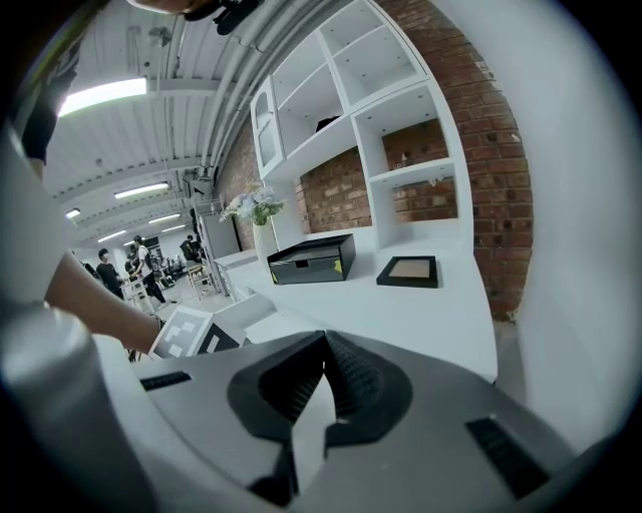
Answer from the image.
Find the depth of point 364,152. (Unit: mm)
429 millimeters.
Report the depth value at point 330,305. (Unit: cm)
25.4 centimeters.
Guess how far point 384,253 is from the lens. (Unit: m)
0.456 meters.
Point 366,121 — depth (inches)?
16.7 inches.
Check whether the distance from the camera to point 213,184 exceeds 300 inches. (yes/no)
No.
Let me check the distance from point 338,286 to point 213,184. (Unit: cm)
418.2 centimeters.
